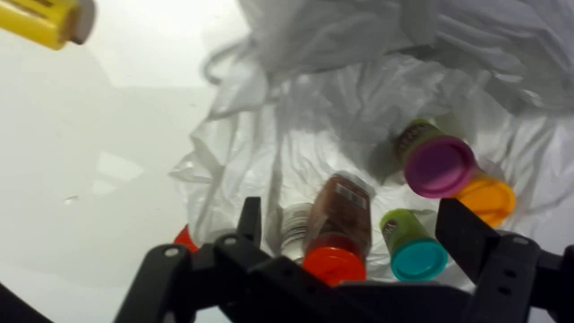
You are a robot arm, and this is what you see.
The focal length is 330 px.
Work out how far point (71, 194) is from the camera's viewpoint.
Roughly 32.1 cm from the viewpoint.
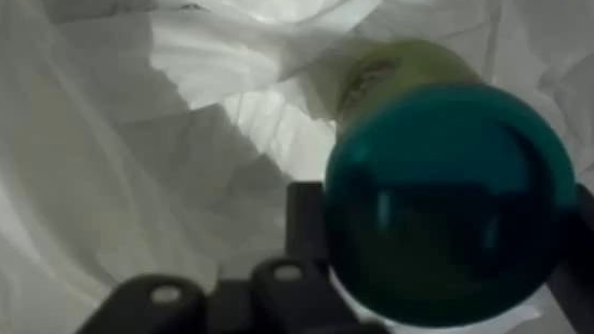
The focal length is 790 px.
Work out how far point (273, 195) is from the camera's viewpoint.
Roughly 23.2 cm from the viewpoint.
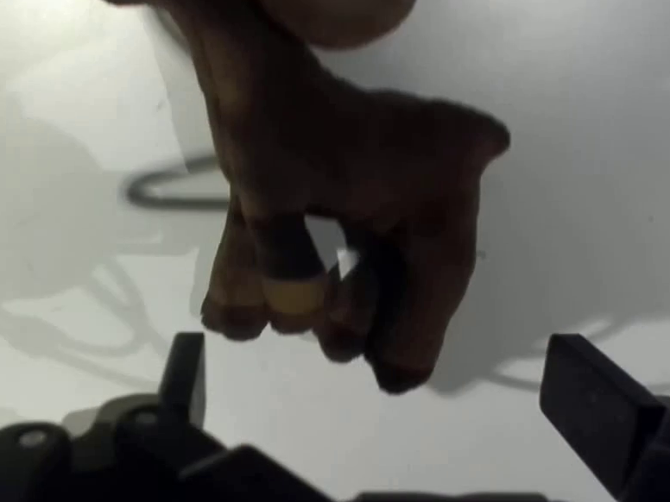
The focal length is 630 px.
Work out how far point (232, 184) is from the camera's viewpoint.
Roughly 24.3 cm from the viewpoint.
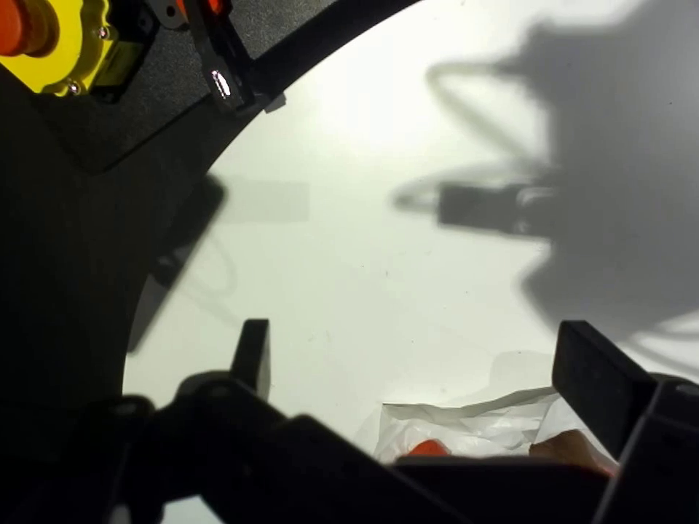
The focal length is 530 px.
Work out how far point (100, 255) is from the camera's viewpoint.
Roughly 50.9 cm from the viewpoint.
